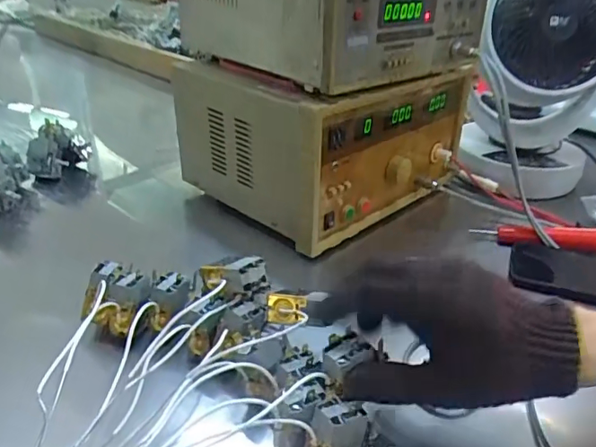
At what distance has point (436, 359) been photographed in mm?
330

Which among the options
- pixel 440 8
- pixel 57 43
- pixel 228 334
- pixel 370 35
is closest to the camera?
pixel 228 334

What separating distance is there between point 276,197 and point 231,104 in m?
0.12

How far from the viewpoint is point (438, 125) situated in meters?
0.71

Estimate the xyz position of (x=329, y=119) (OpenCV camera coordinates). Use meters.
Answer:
(0.032, -0.104, 0.509)

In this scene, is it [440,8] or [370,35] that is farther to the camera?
[440,8]

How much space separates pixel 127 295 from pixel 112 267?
0.111 feet

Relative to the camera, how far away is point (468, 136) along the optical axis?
2.602ft

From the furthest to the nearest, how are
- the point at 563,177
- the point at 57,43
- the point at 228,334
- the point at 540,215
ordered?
the point at 57,43, the point at 563,177, the point at 540,215, the point at 228,334

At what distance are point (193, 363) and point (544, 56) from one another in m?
0.60

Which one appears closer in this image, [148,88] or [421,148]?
[421,148]

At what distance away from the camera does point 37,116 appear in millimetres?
2552

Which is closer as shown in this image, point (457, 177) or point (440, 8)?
point (440, 8)

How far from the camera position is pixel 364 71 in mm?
518

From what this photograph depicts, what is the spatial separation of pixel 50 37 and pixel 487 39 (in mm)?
1324

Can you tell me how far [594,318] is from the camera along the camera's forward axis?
1.115 ft

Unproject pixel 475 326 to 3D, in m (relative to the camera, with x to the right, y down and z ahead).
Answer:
(0.114, 0.066, 0.320)

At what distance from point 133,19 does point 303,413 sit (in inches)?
51.44

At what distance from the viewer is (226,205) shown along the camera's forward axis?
653mm

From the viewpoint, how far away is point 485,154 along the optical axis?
2.515ft

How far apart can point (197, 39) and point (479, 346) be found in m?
0.49

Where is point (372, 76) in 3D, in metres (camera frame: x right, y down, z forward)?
(0.078, -0.154, 0.530)

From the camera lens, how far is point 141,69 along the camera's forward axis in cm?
124.3
